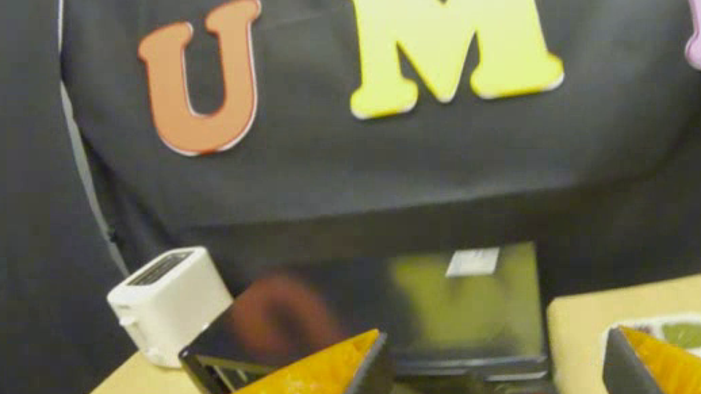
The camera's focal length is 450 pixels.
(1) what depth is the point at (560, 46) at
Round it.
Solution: 0.54 m
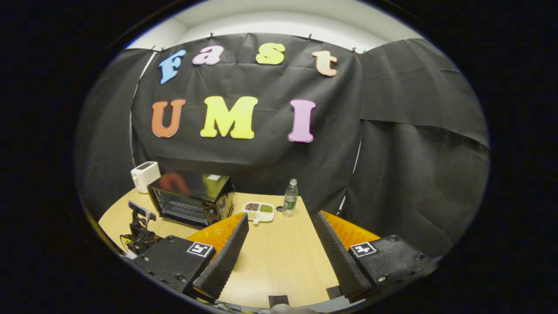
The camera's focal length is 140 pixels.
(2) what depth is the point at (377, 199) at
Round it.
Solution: 0.62 m
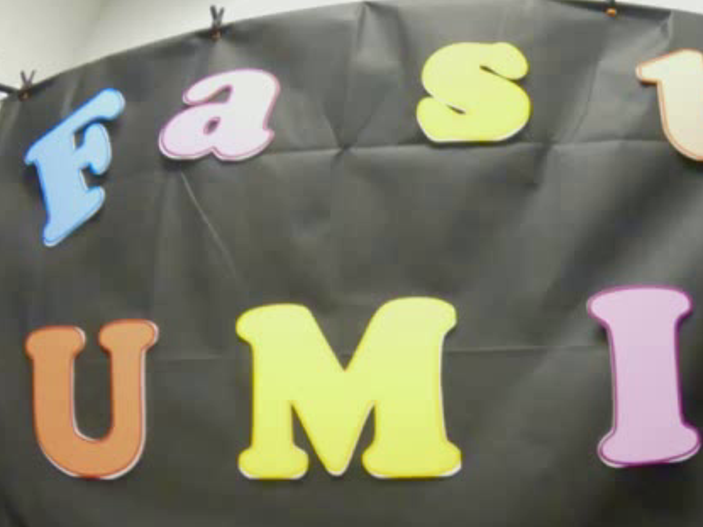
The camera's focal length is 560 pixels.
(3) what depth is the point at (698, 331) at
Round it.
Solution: 0.65 m
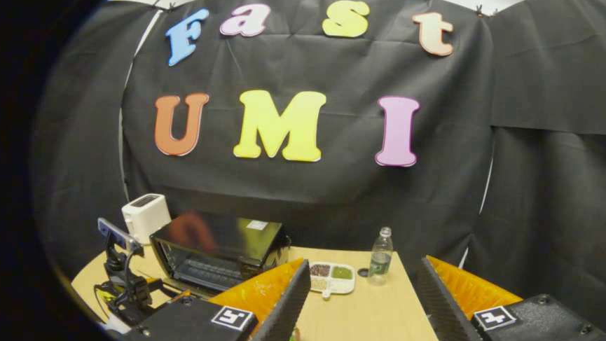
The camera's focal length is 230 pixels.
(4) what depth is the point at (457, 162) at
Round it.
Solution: 0.71 m
